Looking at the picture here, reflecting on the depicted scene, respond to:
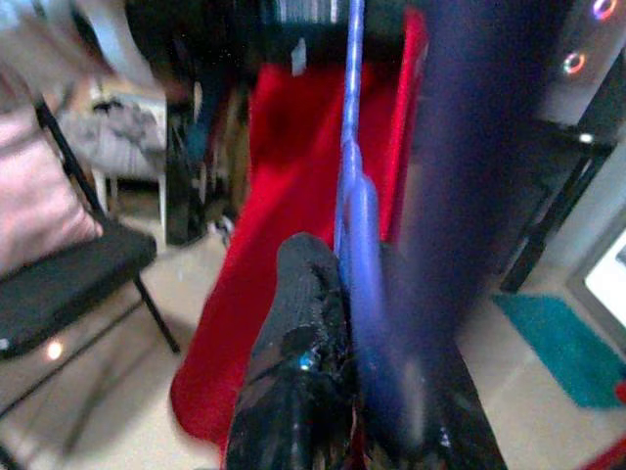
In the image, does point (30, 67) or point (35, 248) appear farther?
point (35, 248)

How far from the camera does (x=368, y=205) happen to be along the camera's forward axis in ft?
0.28

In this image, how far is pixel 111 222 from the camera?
887mm

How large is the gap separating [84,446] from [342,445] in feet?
3.31

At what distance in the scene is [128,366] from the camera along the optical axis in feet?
3.21

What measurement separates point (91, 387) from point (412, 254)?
3.519 feet

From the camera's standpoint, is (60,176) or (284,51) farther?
(60,176)

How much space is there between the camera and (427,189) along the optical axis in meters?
0.08

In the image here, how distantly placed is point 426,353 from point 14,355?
76.8 cm

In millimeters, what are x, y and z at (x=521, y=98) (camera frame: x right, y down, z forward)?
(37, -24, 71)

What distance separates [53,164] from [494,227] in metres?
0.91

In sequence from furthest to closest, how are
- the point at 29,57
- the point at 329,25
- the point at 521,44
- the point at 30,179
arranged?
the point at 30,179, the point at 29,57, the point at 329,25, the point at 521,44

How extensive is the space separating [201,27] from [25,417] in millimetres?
1046

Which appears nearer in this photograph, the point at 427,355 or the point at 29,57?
the point at 427,355

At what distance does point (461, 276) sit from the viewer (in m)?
0.08

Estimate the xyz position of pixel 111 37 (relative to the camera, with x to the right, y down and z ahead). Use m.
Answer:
(-0.081, -0.076, 0.155)

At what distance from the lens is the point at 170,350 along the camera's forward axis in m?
1.03

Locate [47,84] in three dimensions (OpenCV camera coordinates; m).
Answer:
(-0.141, -0.076, 0.205)

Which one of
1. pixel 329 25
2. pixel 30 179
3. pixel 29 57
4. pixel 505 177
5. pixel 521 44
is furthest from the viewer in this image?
pixel 30 179

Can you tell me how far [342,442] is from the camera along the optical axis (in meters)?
0.06

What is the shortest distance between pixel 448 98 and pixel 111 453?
3.320 feet

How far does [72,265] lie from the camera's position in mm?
769

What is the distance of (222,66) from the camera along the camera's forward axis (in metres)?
0.17
